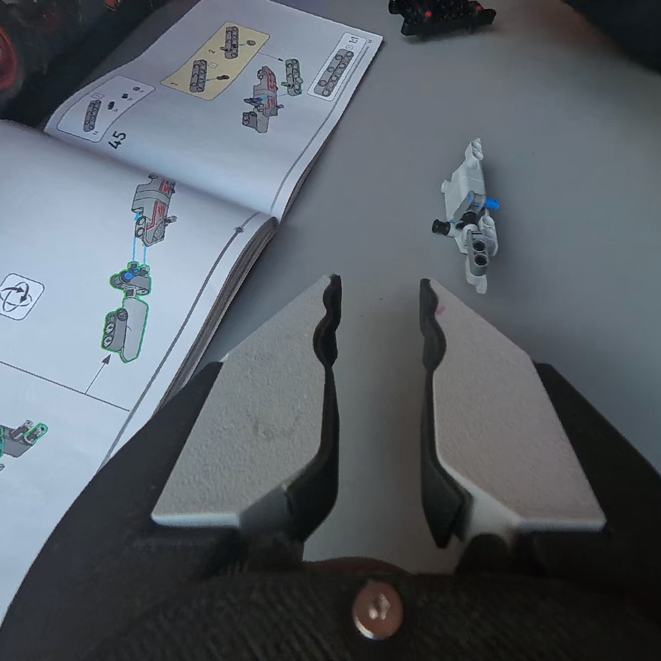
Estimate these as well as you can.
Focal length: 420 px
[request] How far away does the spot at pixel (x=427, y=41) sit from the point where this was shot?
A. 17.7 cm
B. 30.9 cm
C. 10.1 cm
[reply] B
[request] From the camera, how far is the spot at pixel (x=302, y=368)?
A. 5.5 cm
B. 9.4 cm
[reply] B
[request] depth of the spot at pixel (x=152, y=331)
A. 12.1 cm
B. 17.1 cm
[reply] B
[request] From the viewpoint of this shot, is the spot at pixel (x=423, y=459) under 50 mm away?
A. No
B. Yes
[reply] A
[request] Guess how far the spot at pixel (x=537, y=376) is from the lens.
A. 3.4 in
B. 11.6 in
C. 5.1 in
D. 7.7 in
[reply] A
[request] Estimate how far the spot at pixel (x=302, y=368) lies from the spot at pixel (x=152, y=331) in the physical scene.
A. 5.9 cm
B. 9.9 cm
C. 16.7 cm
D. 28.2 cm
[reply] B
